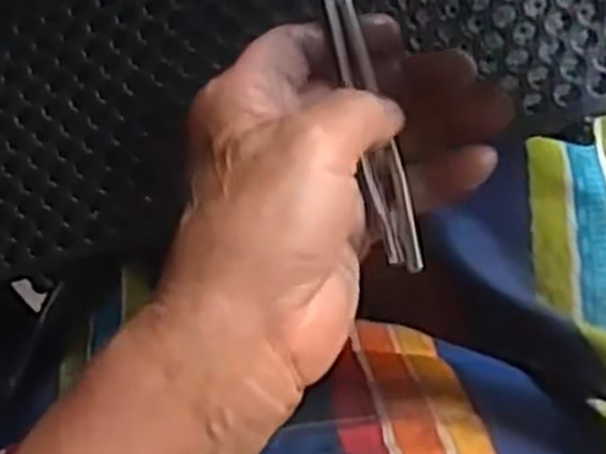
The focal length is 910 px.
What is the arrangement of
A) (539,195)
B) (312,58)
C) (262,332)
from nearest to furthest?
(262,332), (312,58), (539,195)

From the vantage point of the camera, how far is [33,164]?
36.4 cm

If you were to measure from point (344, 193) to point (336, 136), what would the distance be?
0.017 metres

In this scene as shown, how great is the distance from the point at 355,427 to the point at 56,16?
0.195 metres

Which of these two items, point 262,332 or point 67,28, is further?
point 67,28

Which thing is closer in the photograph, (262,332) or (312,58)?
(262,332)

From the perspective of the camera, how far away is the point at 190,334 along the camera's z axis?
0.856 ft

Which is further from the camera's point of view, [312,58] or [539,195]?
[539,195]

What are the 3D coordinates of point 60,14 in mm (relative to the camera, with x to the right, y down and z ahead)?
(-97, -86, 351)

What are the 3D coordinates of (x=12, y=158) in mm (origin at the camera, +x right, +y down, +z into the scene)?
(-119, -28, 362)

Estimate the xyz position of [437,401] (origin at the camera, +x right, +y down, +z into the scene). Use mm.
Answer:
(48, 65, 374)

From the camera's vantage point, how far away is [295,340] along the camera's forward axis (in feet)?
0.907

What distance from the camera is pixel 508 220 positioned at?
46.8 cm

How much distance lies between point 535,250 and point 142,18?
22.2 cm

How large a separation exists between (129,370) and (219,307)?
0.032 meters

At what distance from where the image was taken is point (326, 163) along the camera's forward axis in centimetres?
27.5

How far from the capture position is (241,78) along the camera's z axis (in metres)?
0.303

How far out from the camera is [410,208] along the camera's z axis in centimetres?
32.3

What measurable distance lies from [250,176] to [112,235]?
124mm

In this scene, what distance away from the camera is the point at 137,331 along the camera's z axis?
0.265 metres

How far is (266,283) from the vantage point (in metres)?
0.264

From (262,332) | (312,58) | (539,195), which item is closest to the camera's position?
(262,332)

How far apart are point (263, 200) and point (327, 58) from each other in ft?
0.304
